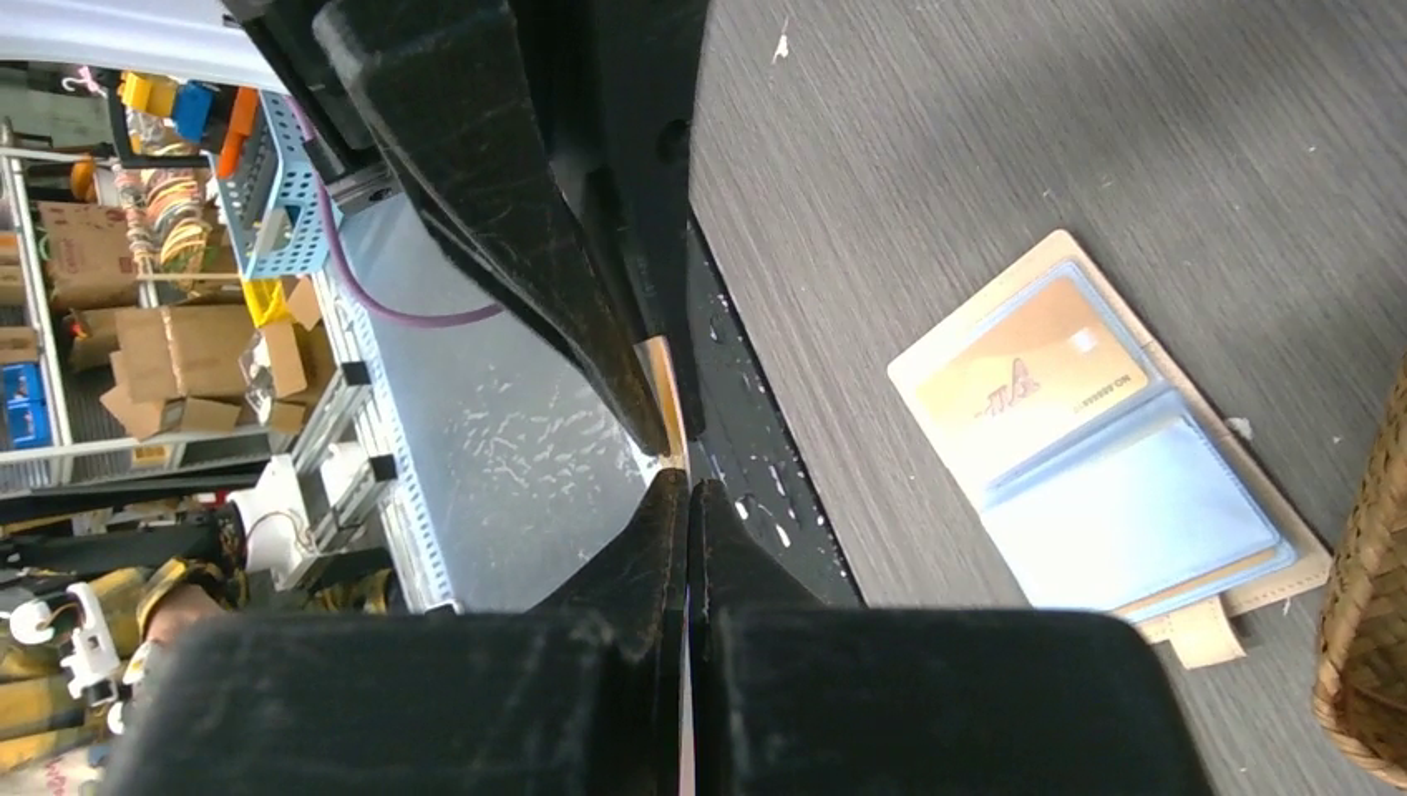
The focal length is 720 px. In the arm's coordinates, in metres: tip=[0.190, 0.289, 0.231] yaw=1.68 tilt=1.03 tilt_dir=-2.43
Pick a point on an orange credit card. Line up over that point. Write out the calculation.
Orange credit card: at (1047, 372)
Spot straight below the gripper: (1045, 403)
Offset right in the picture: about 0.001 m
Offset up in the picture: about 0.014 m
Picture right, in the arm's axes = (cos(yaw), sin(yaw)) = (cos(1.68), sin(1.68)) = (-0.109, 0.994)
Picture up, in the arm's axes = (-sin(yaw), cos(yaw)) = (-0.994, -0.109)
Move = offset right * picture right + offset up * picture up = 0.001 * (-0.109, 0.994) + 0.014 * (-0.994, -0.109) = (-0.014, -0.001) m
Target = tip + move = (0.190, 0.289) + (-0.014, -0.001) = (0.176, 0.288) m
Distance to move = sqrt((-0.014)^2 + (-0.001)^2) = 0.014 m
Lined up to begin with (within 0.02 m)? 0.014 < 0.02, so yes
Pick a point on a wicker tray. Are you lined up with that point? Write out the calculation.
Wicker tray: at (1361, 679)
Spot straight below the gripper: (1045, 403)
Offset right in the picture: about 0.106 m
Offset up in the picture: about -0.078 m
Picture right, in the arm's axes = (cos(yaw), sin(yaw)) = (cos(1.68), sin(1.68)) = (-0.109, 0.994)
Picture up, in the arm's axes = (-sin(yaw), cos(yaw)) = (-0.994, -0.109)
Move = offset right * picture right + offset up * picture up = 0.106 * (-0.109, 0.994) + (-0.078) * (-0.994, -0.109) = (0.066, 0.114) m
Target = tip + move = (0.190, 0.289) + (0.066, 0.114) = (0.256, 0.403) m
Distance to move = sqrt(0.066^2 + 0.114^2) = 0.132 m
Lined up (within 0.02 m)? 0.132 >= 0.02, so no
